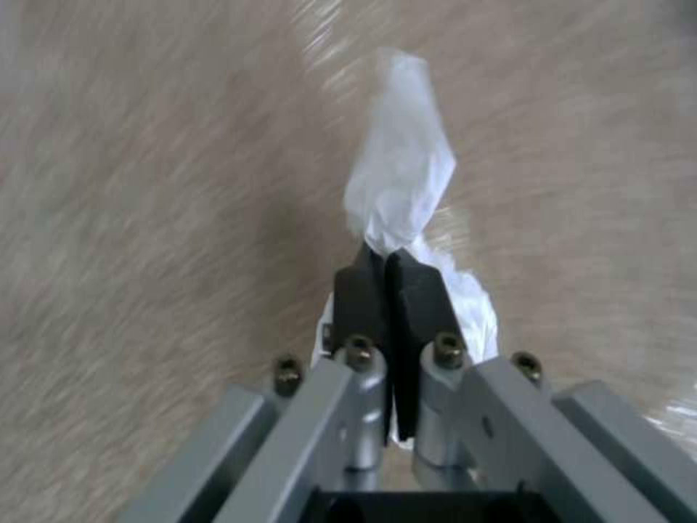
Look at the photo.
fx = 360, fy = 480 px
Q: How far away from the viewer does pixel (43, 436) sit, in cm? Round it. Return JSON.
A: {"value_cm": 15}
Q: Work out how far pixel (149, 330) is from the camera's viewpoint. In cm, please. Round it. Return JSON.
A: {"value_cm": 15}
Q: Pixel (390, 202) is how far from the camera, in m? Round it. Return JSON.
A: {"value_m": 0.13}
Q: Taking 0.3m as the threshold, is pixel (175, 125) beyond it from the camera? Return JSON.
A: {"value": false}
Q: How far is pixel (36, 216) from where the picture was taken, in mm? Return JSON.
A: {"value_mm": 153}
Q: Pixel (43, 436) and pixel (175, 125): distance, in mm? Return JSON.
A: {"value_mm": 113}
